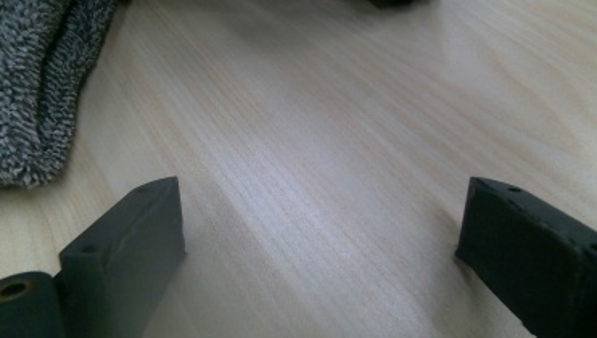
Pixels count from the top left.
what is distance of pixel 205,81 to the camera
13.4 cm
distance pixel 280,156 and the cloth near 13,79
8.2 cm
Estimate the true distance between pixel 256,319 and pixel 97,10.
13.4 cm
I'm trying to tell which is farther from the camera, pixel 97,10 or the cloth near 13,79.
pixel 97,10
depth from camera for pixel 60,74
11.9 cm
